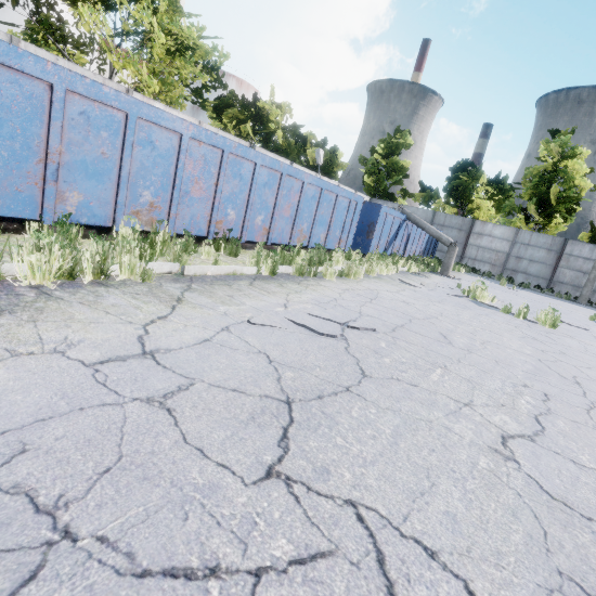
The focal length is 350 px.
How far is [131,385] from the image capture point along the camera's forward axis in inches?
87.7

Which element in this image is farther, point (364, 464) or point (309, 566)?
point (364, 464)

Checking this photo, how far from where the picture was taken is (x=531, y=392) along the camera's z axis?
3.74 m

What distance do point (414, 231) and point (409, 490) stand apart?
60.1 feet

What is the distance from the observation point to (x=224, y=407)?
2216 mm

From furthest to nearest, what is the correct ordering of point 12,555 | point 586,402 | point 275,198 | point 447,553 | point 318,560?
point 275,198, point 586,402, point 447,553, point 318,560, point 12,555

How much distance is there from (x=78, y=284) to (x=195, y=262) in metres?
2.40

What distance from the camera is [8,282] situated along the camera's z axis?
3.33 m

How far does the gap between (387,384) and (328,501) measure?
5.15 feet

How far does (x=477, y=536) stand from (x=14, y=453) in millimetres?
2144

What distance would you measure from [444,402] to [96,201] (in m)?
5.65

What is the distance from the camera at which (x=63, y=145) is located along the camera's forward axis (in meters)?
4.94

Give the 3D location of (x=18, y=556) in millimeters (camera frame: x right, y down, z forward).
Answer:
(-904, 837, 1196)

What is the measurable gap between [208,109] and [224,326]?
2008 centimetres

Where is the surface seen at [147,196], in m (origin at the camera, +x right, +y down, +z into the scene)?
(-2.62, -1.79, 6.15)

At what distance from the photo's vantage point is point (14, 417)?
1.76 m

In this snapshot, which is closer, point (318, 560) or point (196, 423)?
point (318, 560)

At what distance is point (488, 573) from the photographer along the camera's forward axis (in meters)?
1.50

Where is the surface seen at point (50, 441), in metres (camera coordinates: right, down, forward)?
(-1.14, 0.66, 1.67)

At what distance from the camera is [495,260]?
79.2ft

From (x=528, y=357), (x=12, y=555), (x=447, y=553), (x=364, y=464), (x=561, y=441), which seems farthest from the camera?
(x=528, y=357)

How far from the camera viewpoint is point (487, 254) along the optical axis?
24.4 metres

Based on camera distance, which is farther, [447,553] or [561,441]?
[561,441]
